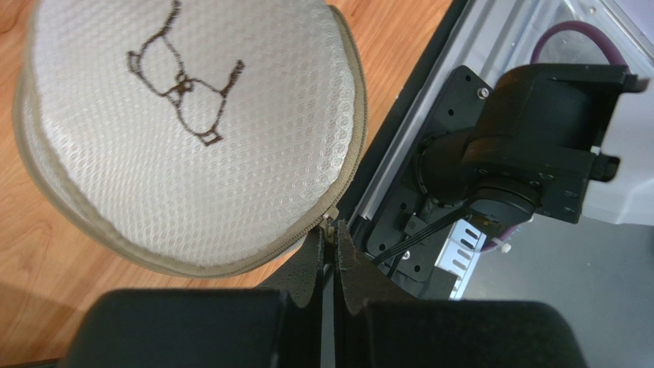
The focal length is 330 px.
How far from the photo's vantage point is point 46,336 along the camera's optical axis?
21.2 cm

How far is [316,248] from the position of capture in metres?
0.109

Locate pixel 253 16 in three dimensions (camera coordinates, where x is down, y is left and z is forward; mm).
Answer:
(-63, 29, 122)

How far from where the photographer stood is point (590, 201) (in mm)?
166

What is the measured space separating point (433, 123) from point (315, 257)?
0.238 m

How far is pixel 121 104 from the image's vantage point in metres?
0.137

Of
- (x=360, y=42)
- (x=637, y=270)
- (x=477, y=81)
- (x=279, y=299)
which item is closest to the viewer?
(x=279, y=299)

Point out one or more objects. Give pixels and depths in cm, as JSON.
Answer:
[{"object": "bag", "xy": [191, 138], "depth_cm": 13.4}]

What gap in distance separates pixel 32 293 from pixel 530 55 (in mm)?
479

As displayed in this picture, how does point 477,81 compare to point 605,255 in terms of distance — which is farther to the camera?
point 605,255

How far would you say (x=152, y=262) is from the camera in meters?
0.151

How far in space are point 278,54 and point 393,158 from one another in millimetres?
190

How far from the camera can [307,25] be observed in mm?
120

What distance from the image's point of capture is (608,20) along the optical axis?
1.303ft

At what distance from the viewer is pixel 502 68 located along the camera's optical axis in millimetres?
340

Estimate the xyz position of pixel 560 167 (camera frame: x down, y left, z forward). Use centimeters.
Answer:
(-0.9, -11.1, 16.0)

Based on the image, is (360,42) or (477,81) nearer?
(360,42)
